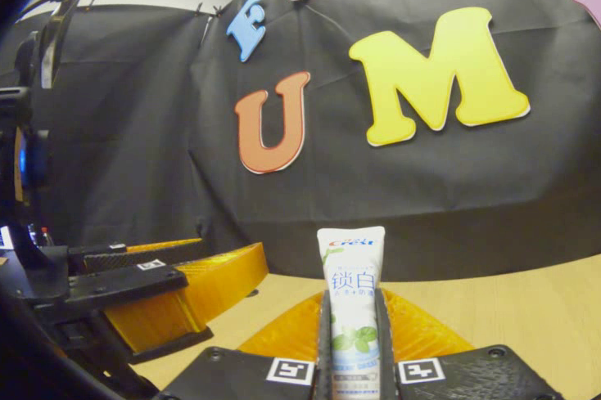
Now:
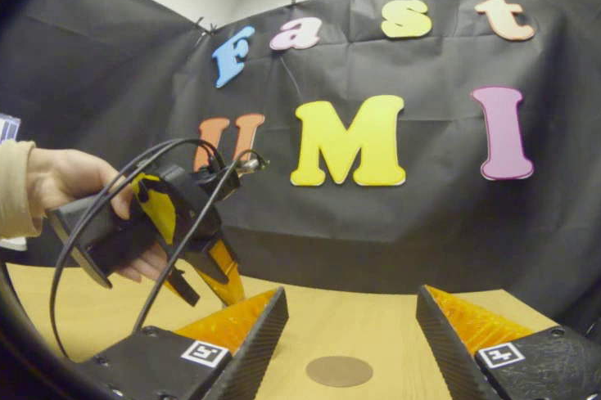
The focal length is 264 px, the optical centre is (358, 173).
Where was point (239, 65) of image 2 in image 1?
[260, 30]
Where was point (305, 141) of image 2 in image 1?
[373, 85]
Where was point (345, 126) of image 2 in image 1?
[424, 53]
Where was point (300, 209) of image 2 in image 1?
[390, 179]
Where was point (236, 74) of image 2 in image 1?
[259, 40]
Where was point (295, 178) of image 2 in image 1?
[373, 137]
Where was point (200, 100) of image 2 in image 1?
[227, 81]
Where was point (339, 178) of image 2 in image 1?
[437, 123]
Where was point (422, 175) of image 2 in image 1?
[549, 98]
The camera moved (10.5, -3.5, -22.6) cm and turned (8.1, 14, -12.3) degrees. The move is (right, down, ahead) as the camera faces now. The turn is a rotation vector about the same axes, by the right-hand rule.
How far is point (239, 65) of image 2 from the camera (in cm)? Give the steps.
Match in image 1: (260, 30)
Lens distortion: too large to triangulate
Depth by eye ~ 103.7 cm
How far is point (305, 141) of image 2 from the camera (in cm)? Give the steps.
Match in image 1: (373, 85)
Lens distortion: too large to triangulate
Depth by eye ~ 82.9 cm
